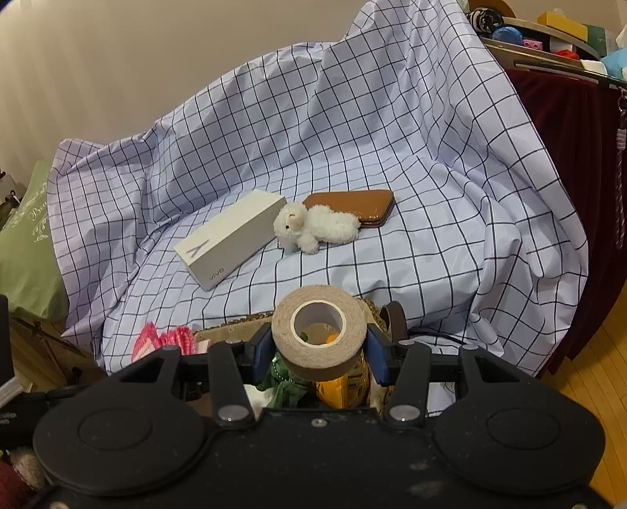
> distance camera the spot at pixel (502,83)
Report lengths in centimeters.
26.3cm
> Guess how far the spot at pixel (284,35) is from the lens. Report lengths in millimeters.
503mm
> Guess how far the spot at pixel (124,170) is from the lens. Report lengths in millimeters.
596mm
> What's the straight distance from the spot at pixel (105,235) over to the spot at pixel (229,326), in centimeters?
39.1cm
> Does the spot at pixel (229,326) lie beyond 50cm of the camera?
no
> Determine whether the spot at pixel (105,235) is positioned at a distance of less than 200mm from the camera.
no
